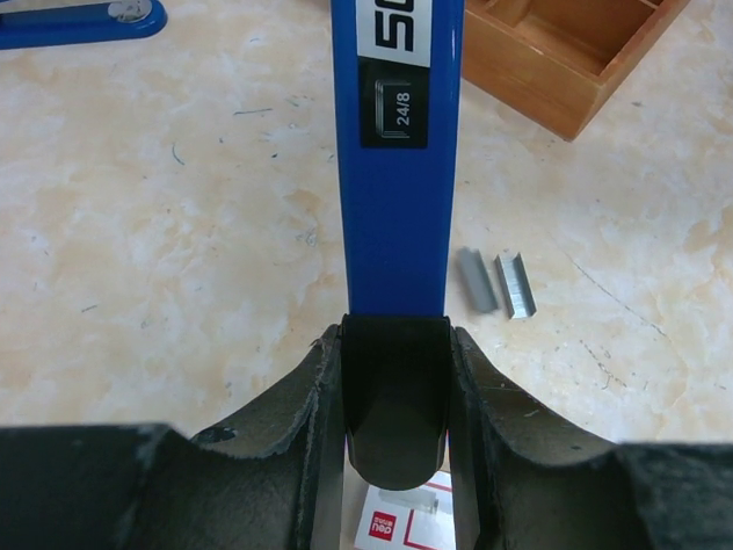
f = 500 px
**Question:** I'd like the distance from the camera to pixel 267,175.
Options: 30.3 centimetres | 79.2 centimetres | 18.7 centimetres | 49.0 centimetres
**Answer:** 30.3 centimetres

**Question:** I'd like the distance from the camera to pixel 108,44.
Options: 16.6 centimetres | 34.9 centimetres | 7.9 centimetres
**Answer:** 34.9 centimetres

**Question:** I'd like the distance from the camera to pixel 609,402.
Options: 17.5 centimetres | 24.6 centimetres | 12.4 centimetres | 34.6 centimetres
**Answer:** 24.6 centimetres

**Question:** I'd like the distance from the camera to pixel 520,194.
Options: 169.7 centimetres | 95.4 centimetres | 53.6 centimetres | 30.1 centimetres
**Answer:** 30.1 centimetres

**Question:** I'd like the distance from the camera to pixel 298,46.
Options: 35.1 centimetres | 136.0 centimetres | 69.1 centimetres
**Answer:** 35.1 centimetres

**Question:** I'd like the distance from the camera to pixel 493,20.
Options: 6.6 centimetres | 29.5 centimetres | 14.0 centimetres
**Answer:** 29.5 centimetres

